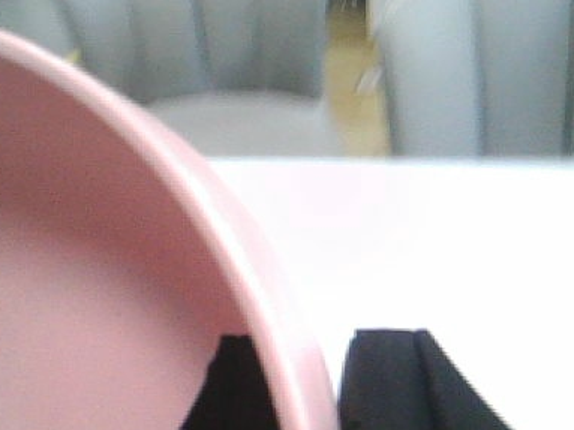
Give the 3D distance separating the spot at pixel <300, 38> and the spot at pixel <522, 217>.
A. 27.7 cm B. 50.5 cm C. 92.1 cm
C
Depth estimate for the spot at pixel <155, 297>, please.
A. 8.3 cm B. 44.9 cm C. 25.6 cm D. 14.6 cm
D
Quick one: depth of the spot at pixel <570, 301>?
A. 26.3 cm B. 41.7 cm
B
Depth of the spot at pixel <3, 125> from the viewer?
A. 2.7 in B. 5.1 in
B
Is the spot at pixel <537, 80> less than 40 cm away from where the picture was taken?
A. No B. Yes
A
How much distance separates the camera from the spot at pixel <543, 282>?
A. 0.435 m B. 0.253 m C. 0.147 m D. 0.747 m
A
